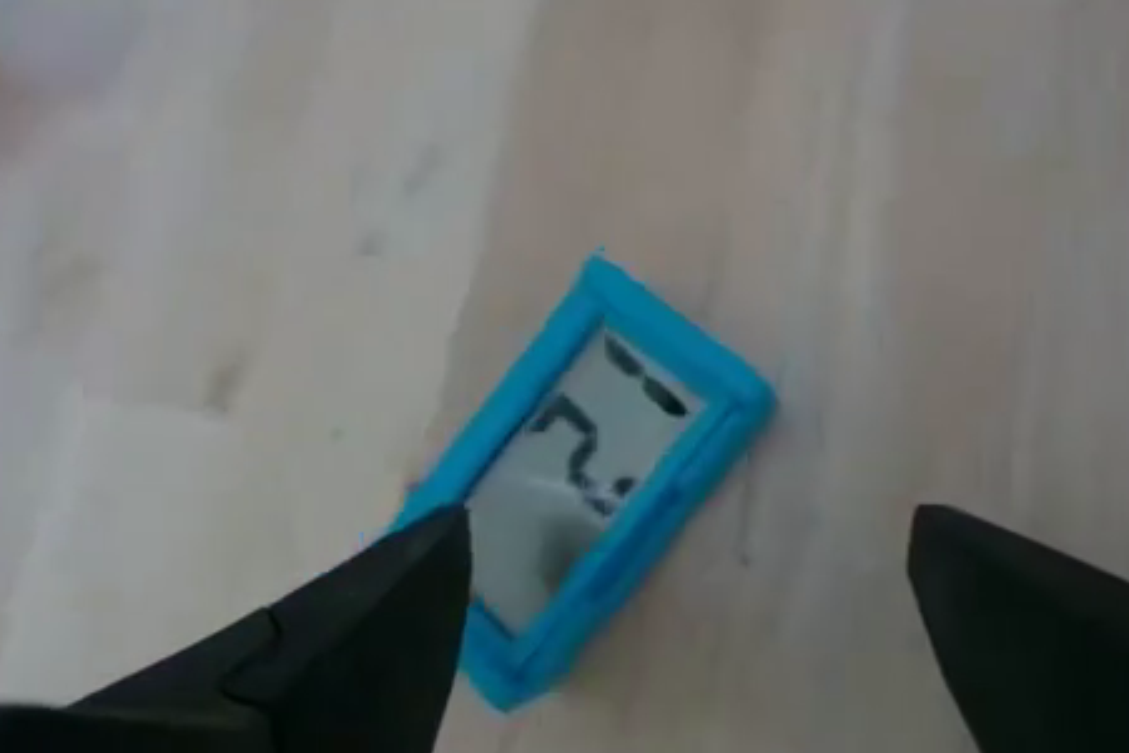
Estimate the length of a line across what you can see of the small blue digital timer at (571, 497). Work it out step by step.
True size ~ 3.5 cm
Edges: (472, 422), (654, 560)
Size in pixels = sqrt((654 - 472)**2 + (560 - 422)**2) = 228 px
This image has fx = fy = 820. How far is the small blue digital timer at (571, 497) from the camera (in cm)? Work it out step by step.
Distance = focal length * true size / size in pixels = 820 * 3.5 / 228 = 12.6 cm
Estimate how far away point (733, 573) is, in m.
0.125
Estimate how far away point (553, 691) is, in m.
0.130
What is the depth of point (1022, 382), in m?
0.116
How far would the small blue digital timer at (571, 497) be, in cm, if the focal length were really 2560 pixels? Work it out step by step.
Distance = focal length * true size / size in pixels = 2560 * 3.5 / 228 = 39.3 cm
